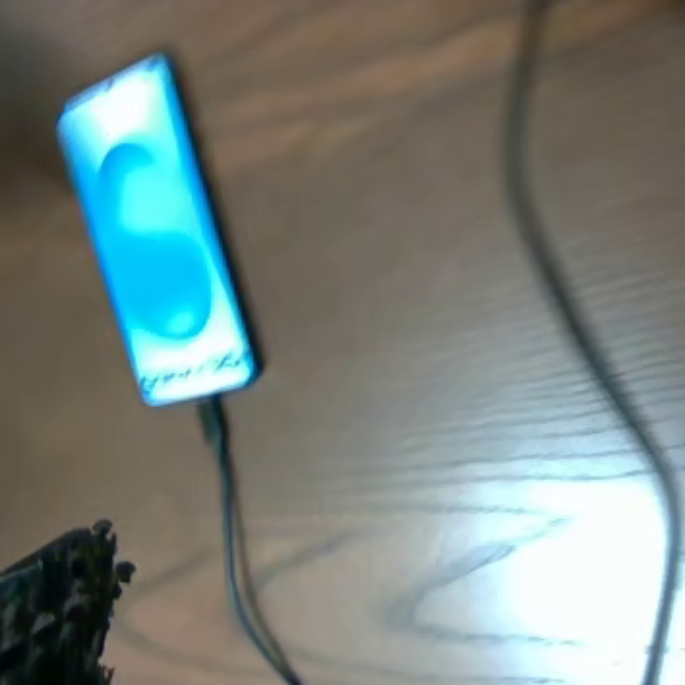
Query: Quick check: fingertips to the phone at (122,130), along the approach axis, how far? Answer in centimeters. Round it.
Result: roughly 24 centimeters
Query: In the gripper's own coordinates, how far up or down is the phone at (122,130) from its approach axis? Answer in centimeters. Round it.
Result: 4 centimeters up
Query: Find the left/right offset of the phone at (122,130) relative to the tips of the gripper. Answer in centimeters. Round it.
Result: 13 centimeters left
